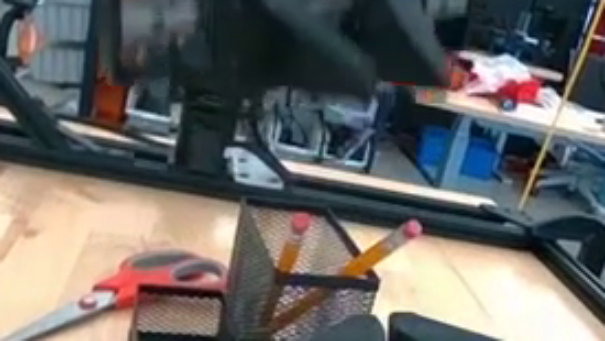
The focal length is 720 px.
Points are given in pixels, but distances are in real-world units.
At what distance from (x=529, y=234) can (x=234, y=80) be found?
0.536 m

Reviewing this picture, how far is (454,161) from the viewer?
103.68 inches

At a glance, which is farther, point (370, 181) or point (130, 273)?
point (370, 181)

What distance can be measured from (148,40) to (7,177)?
38.2 centimetres

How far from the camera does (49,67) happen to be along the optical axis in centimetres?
255.8

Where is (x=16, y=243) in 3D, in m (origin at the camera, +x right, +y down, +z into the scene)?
(-0.204, 0.052, 0.507)

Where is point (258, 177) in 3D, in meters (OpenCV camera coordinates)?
(-0.044, 0.008, 0.720)

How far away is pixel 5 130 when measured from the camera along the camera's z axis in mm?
688

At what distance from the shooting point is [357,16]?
306 millimetres

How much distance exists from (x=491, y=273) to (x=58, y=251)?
0.388 m

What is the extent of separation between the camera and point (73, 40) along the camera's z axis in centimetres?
249.7

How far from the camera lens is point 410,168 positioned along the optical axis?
3.456 metres

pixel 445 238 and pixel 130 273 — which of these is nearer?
pixel 130 273

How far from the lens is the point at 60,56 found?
2.533 metres

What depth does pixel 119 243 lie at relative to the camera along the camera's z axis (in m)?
0.545

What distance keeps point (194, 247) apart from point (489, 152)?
3.146 metres

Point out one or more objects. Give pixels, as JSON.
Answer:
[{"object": "orange pencil", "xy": [375, 251]}]
